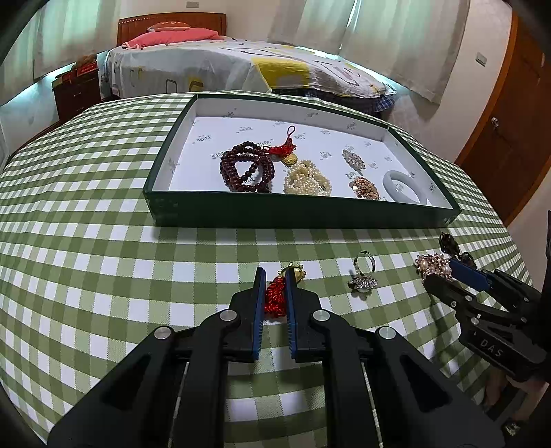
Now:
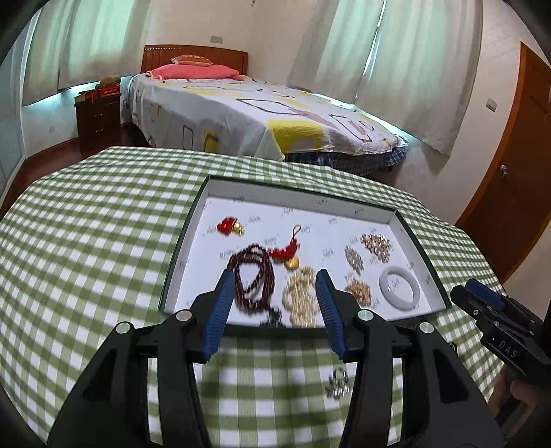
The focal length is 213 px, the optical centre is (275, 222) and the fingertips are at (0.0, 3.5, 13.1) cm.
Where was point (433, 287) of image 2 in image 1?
[438, 193]
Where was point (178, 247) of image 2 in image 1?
[166, 146]
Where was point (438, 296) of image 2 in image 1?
[445, 202]
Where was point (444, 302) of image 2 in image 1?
[452, 206]
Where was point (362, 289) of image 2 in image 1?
[368, 184]
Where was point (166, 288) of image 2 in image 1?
[152, 175]
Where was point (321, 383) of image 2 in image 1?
[341, 277]
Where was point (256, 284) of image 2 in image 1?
[252, 172]
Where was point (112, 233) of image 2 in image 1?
[98, 158]
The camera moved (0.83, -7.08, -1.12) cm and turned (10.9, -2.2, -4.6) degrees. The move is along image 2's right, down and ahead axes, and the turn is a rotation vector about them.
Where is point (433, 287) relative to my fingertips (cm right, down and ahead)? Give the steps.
In image 1: (438, 193)
Lens distortion: too large to triangulate
Depth by eye ≈ 23.3 cm
Right of the camera ≈ 22.7 cm
Down from the camera ≈ 9.3 cm
From the fingertips = (right, down, depth) − fingertips = (22.7, 9.3, 23.3) − (0.0, 3.5, 13.1) = (22.7, 5.8, 10.2) cm
Is that point where the fingertips would close? no
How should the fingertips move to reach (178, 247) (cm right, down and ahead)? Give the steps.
In image 1: (166, 146)
Lens distortion: too large to triangulate
Depth by eye ≈ 18.7 cm
Right of the camera ≈ -9.3 cm
Down from the camera ≈ 2.4 cm
From the fingertips = (right, down, depth) − fingertips = (-9.3, 2.4, 18.7) − (0.0, 3.5, 13.1) = (-9.3, -1.1, 5.6) cm
Is that point where the fingertips would close? no
